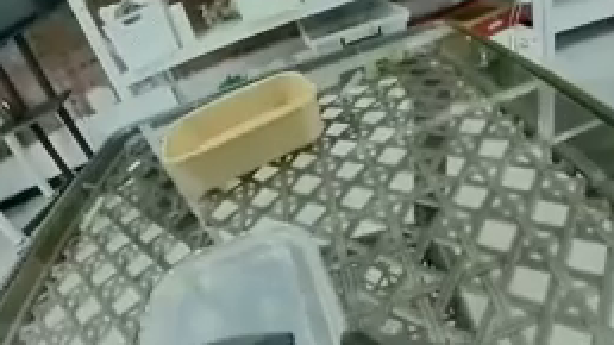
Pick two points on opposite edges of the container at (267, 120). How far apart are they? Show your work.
Real span: about 15.5 cm
Edges: (168, 166), (314, 97)
Apparent span = sqrt((314 - 168)^2 + (166 - 97)^2) = 161 px
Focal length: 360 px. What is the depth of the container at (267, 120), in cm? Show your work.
Distance from the camera = focal length * real span / apparent span = 360 * 15.5 / 161 = 34.7 cm
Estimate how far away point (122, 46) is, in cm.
131.6
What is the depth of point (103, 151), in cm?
54.1
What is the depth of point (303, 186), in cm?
33.3
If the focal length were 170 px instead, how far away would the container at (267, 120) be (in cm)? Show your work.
Distance from the camera = focal length * real span / apparent span = 170 * 15.5 / 161 = 16.4 cm
